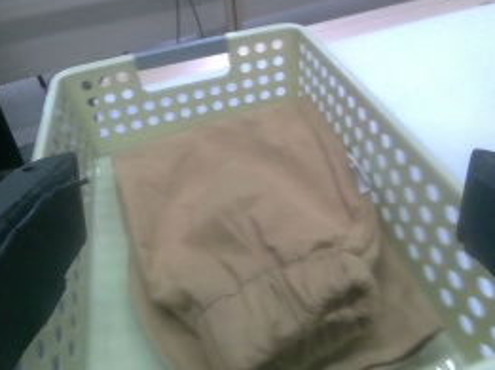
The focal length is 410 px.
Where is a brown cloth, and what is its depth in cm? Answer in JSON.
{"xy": [272, 289], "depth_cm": 20.1}
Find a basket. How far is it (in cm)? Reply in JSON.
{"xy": [107, 112], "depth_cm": 35.3}
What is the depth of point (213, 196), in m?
0.278
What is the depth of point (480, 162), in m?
0.086
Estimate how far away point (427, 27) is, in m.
0.495
